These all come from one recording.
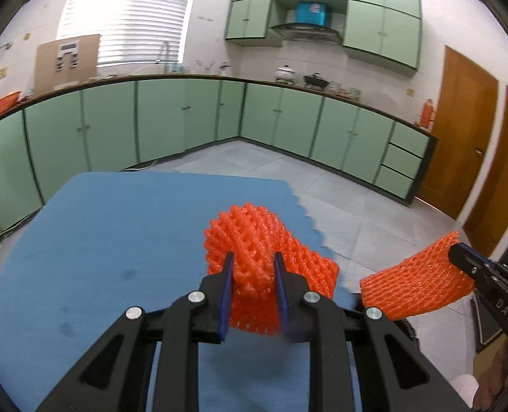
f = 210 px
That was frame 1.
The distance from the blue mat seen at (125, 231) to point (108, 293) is 0.11 meters.
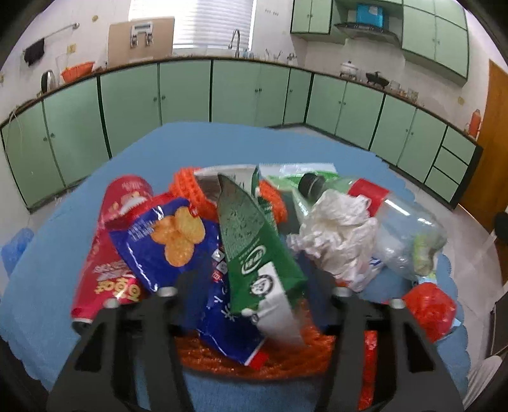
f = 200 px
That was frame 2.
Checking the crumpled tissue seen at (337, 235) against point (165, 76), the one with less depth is the crumpled tissue seen at (337, 235).
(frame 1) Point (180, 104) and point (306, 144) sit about 1.32 meters from each other.
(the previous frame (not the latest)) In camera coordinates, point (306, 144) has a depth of 2.08 meters.
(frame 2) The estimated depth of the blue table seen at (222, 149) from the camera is 0.34 meters.
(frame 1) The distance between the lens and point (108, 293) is 0.18 meters.
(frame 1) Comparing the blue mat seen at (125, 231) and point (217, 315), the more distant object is the blue mat seen at (125, 231).
